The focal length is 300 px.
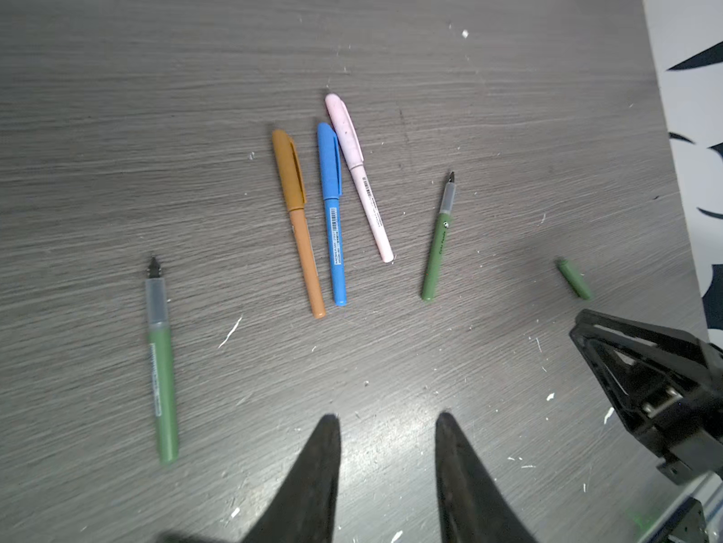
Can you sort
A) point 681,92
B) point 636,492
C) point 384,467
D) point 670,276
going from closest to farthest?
point 384,467, point 636,492, point 670,276, point 681,92

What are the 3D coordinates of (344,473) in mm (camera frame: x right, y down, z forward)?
(-13, 151, 249)

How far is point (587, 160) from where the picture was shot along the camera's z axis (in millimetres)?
377

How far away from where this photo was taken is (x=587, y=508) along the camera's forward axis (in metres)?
0.346

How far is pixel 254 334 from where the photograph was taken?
0.230 meters

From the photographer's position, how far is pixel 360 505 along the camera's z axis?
0.829ft

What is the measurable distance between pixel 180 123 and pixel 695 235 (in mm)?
795

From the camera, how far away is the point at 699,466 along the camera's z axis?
18.5 cm

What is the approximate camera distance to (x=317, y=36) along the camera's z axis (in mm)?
257

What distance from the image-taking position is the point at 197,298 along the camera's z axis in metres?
0.217

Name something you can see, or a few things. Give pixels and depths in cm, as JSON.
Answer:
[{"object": "pens", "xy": [334, 220], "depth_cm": 24.3}]

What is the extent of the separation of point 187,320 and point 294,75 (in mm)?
195

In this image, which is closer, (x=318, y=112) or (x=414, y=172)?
(x=318, y=112)

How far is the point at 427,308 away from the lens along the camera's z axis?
28.2 cm

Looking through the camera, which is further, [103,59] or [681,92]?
[681,92]

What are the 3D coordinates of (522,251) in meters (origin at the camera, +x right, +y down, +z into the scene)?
(0.182, -0.021, 0.328)

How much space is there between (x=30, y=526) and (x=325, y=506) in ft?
0.712

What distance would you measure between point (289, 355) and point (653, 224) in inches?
21.49
